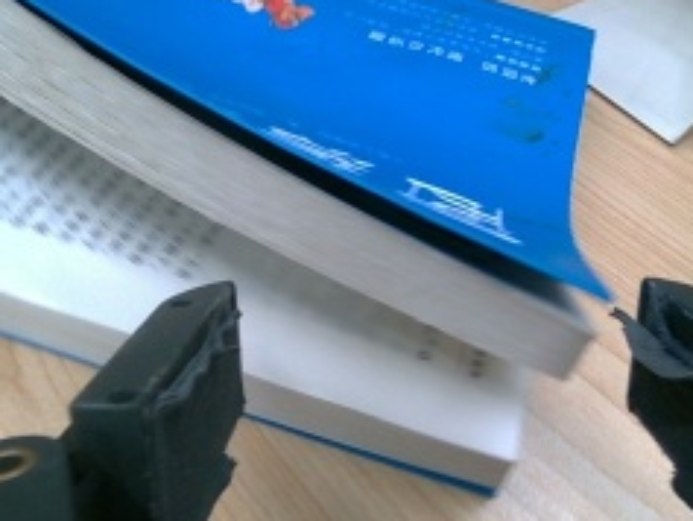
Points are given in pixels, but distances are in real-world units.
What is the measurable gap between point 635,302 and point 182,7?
6.61 inches

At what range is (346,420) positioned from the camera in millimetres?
148

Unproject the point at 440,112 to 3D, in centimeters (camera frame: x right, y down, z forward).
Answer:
(2.7, -4.2, 18.2)

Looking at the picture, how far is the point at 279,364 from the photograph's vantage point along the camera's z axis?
0.147 meters

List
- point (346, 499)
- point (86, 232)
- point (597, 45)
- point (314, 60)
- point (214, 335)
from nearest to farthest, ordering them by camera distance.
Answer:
point (214, 335), point (346, 499), point (86, 232), point (314, 60), point (597, 45)

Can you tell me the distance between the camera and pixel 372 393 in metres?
0.148

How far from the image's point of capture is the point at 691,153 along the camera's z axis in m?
0.235

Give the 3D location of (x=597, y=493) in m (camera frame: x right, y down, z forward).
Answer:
(0.062, 0.057, 0.152)

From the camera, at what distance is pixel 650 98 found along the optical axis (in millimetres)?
250

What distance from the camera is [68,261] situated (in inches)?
6.38

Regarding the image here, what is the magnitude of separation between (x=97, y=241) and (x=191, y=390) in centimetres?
10.5

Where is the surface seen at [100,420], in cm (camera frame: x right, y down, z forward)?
(-2.5, 1.6, 6.6)

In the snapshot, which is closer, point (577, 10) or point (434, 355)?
point (434, 355)

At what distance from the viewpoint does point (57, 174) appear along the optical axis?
0.588ft

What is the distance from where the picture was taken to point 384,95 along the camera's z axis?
0.605 ft

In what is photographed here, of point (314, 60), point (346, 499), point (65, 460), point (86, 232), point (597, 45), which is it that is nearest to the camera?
point (65, 460)

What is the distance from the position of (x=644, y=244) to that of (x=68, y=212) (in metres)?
0.174

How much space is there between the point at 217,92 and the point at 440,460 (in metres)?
0.114

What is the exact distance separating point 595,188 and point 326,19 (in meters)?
0.108

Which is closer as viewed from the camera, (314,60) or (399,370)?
(399,370)

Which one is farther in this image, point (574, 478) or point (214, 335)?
point (574, 478)

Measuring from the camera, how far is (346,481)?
0.487 ft

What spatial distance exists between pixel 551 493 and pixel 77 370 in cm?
12.0
